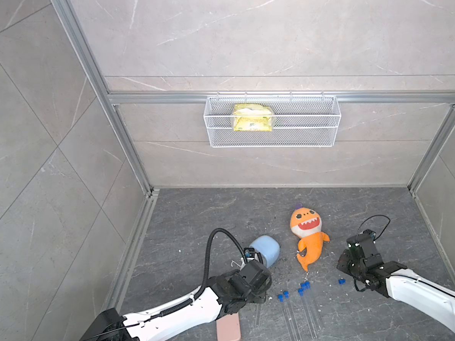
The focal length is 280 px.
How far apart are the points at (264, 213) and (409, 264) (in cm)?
57.0
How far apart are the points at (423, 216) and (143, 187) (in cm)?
123.4
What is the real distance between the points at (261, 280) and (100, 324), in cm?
33.3
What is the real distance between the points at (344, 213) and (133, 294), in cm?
84.2
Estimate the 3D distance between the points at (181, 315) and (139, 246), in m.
0.648
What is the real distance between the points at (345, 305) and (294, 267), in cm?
20.6
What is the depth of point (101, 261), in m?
0.940
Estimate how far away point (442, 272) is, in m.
0.977
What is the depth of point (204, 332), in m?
0.846
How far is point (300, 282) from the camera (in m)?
0.952
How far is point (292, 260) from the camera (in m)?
1.004
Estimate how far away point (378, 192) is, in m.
1.224
